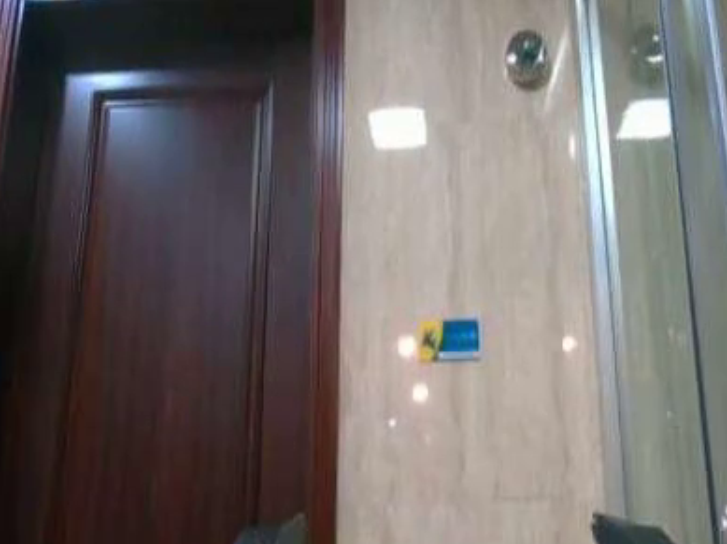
- Which has the lower depth value, the surface at (597, 294) or the surface at (4, 124)?
- The surface at (597, 294) is closer to the camera.
- How far back from the lens is the surface at (363, 243)?
- Maybe 1149 millimeters.
- The surface at (453, 492) or the surface at (256, 174), which one's closer?
- Going with the surface at (453, 492).
- What's the 3D distance the surface at (453, 492) to the surface at (109, 404)?
- About 672 millimeters apart.
- How far off is the surface at (109, 404) from whoever took this picture?
- Maybe 1198 millimeters.
- How far does the surface at (387, 258) lie from the point of view of this shot?
- The surface at (387, 258) sits about 1135 millimeters away.
